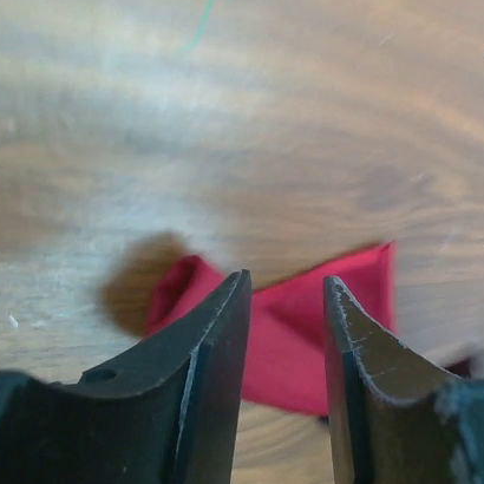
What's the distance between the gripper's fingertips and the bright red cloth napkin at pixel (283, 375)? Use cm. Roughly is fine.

15

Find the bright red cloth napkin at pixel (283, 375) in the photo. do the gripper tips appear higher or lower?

higher

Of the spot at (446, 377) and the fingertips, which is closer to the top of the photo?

the fingertips

